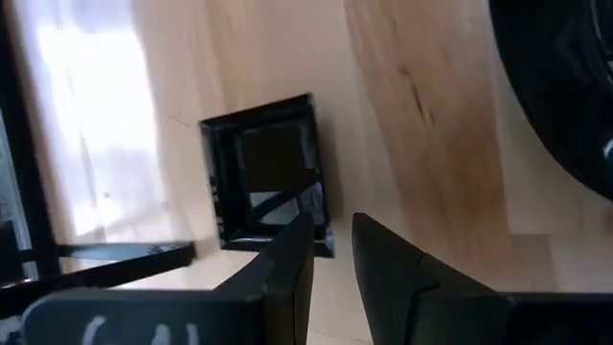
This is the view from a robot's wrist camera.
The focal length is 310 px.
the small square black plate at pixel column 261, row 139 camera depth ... 13.9cm
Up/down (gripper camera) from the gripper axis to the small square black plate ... up
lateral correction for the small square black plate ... left
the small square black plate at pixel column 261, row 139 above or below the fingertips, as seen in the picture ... above
